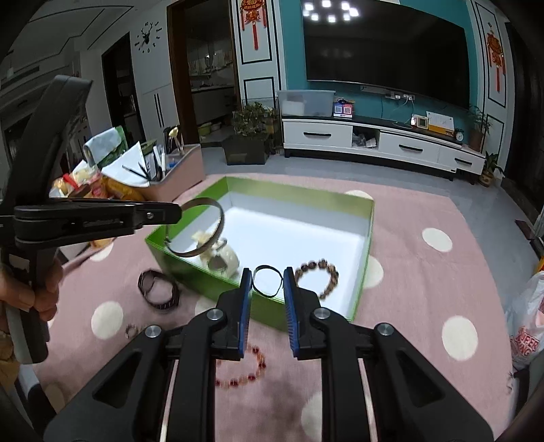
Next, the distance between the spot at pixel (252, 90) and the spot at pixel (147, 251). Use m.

Best guess: 2.014 meters.

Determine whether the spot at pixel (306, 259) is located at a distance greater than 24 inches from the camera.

no

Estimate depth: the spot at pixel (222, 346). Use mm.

The camera is 61 millimeters from the spot at pixel (222, 346).

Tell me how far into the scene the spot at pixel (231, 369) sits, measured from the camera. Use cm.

About 18.0 centimeters from the camera.

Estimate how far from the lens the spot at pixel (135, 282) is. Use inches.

Maybe 11.1 inches.

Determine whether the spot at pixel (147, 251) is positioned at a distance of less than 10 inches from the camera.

no

